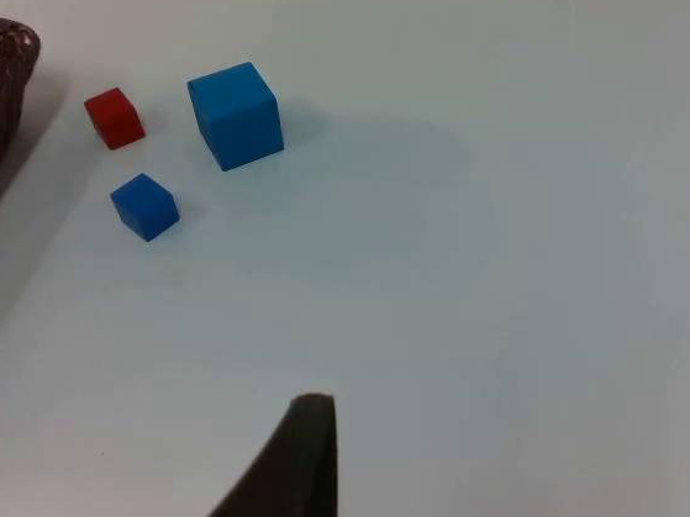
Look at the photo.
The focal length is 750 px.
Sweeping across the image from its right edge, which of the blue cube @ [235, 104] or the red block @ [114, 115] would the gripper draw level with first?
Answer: the blue cube
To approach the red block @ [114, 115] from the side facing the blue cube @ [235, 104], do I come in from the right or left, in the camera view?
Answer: right
